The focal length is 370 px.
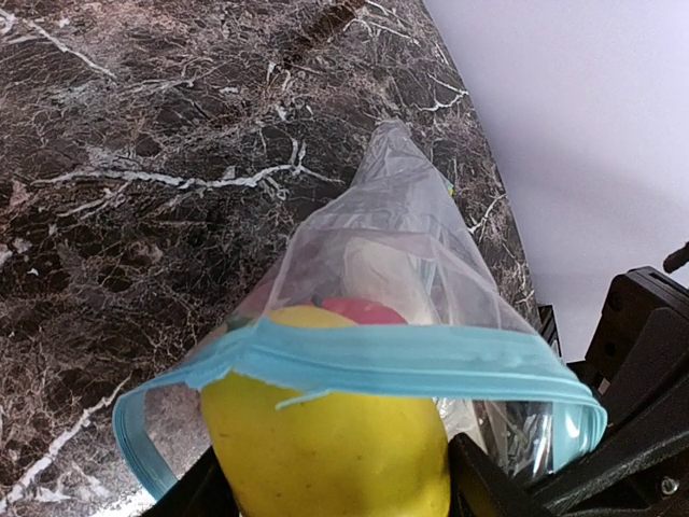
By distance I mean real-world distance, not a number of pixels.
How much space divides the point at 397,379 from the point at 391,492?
2.5 cm

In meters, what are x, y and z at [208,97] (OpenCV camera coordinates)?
(-0.090, -0.115, 0.235)

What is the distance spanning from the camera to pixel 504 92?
54.8cm

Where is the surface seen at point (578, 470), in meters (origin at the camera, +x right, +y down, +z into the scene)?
(0.056, 0.048, 0.062)

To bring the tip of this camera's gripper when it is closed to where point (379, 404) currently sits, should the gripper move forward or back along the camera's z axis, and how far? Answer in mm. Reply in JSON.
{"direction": "back", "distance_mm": 21}

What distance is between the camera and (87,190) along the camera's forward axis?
0.575ft

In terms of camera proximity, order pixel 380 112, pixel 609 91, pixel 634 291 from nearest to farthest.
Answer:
pixel 634 291
pixel 380 112
pixel 609 91

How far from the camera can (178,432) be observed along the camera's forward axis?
0.611 ft

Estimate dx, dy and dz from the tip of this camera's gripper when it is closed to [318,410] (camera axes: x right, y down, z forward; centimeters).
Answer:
(-0.6, -2.4, -2.4)

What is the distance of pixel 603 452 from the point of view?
0.062 m

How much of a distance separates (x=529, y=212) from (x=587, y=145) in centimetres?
16.1

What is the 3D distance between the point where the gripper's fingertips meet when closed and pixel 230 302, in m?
0.151

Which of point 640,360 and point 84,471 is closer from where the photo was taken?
point 640,360

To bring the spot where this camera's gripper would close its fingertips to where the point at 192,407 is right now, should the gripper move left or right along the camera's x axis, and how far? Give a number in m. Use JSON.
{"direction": "left", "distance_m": 0.087}

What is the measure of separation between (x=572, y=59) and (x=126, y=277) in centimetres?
65.3

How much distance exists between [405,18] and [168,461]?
57.2 cm

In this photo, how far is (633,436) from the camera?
0.202 ft

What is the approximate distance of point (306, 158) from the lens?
0.933 ft

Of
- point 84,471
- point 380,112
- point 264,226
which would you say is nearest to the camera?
point 84,471

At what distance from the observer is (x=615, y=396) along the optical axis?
2.87 inches

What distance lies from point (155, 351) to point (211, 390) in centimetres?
13.8

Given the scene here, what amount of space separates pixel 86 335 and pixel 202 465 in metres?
0.136

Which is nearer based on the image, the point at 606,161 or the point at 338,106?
the point at 338,106

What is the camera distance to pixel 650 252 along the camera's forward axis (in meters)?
0.448

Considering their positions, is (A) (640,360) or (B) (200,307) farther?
(B) (200,307)

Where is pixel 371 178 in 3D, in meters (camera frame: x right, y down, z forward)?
(0.032, -0.072, 0.321)

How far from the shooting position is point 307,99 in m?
0.296
